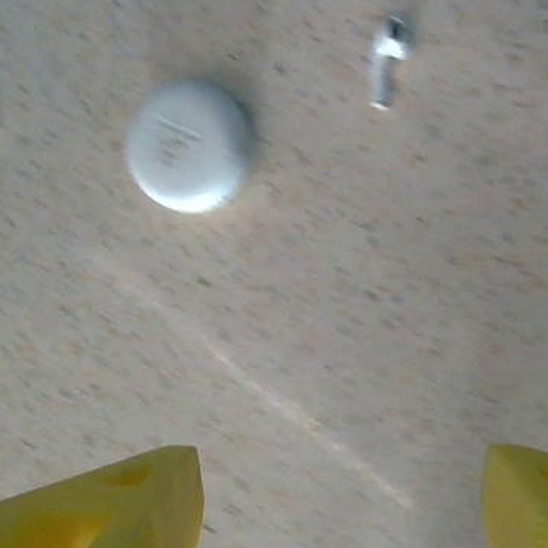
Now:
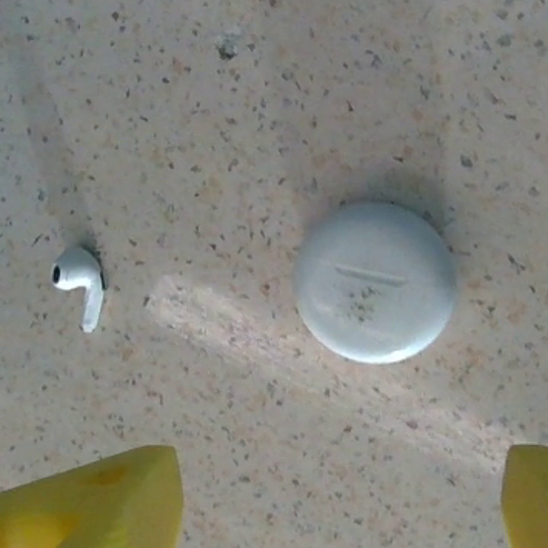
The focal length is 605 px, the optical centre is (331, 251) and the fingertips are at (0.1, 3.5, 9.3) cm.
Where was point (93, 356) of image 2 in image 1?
out of view
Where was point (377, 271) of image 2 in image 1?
[186, 128]
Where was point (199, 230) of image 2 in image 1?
[75, 87]
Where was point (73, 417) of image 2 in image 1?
out of view
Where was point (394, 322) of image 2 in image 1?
[190, 171]
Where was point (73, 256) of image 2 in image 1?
out of view
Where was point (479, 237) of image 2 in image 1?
[279, 131]
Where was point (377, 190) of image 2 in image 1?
[211, 78]
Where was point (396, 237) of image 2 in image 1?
[209, 108]
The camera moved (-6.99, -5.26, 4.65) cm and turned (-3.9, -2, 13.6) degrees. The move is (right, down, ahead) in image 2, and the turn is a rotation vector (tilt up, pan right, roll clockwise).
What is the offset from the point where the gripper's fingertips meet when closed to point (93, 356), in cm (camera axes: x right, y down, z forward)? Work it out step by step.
Same point in image 1: out of view, so can't triangulate
Estimated depth ≈ 23.2 cm
Right of the camera = (x − centre x) × depth / focal length = (93 − 331) × 23.2 / 605 = -9.1 cm
Down from the camera = (y − centre y) × depth / focal length = (356 − 251) × 23.2 / 605 = 4.0 cm
From the fingertips = (right, down, depth) − fingertips = (-9.1, 4.0, 23.2) − (0.1, 3.5, 9.3) = (-9.2, 0.5, 13.9) cm
Between the fingers? no
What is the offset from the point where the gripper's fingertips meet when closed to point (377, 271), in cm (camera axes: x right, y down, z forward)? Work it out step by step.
Same point in image 1: (186, 128)
Lens distortion: small
With the camera's turn undone = (186, 128) rotated by (3.9, 2, -13.6) degrees = (176, 122)
Shift in x = 176 − 377 = -201 px
Pixels from centre = 176 − 331 = -155 px
Depth = (focal length × move right − pixels from centre × move ahead) / shift = (605 × (-6.99) − (-155) × 4.65) / (-201) = (-4228.95 − (-720.75)) / (-201) = -3508.2 / (-201) = 17.5 cm
Right of the camera = (x − centre x) × depth / focal length = (377 − 331) × 17.5 / 605 = 1.3 cm
Down from the camera = (y − centre y) × depth / focal length = (271 − 251) × 17.5 / 605 = 0.6 cm
From the fingertips = (right, down, depth) − fingertips = (1.3, 0.6, 17.5) − (0.1, 3.5, 9.3) = (1.2, -2.9, 8.2) cm
Between the fingers? no
